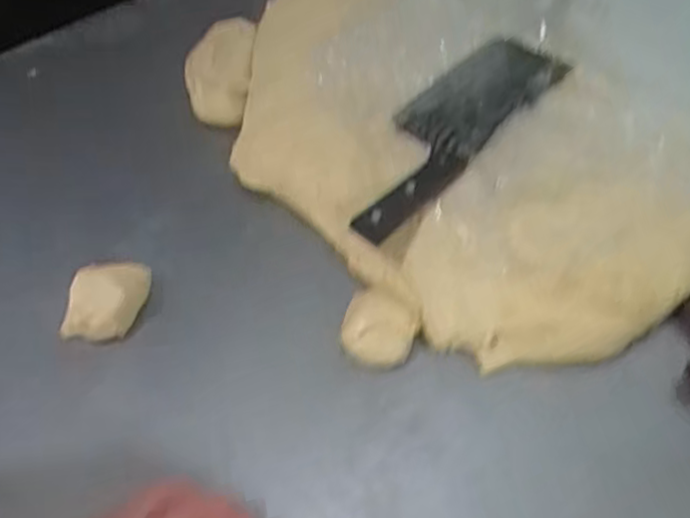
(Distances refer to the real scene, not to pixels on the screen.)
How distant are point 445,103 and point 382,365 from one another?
0.757 feet

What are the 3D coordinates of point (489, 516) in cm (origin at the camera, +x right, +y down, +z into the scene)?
(10.2, 18.2, 52.3)

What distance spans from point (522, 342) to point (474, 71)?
0.836 ft

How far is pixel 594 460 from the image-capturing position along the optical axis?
53.4 centimetres

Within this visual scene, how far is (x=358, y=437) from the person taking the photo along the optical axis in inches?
21.41

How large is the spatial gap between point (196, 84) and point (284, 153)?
0.425 feet

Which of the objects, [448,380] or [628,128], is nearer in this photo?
[448,380]

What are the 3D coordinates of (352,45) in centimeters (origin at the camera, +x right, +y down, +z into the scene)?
(0.7, -20.0, 69.0)

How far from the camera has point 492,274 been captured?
0.555 meters

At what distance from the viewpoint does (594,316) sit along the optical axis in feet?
1.821

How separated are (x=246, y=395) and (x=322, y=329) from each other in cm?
7.7

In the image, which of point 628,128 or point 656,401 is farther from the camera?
point 628,128

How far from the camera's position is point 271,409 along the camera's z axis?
1.837 feet

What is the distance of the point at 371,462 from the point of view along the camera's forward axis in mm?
537

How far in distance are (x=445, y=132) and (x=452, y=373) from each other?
200 mm

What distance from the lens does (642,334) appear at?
1.895ft

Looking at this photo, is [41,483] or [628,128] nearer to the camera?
[41,483]

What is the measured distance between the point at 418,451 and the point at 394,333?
3.48 inches

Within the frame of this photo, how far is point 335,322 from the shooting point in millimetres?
570

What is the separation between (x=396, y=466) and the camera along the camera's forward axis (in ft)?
1.754

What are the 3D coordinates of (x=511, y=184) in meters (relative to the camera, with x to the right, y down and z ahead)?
(0.131, -0.058, 0.582)
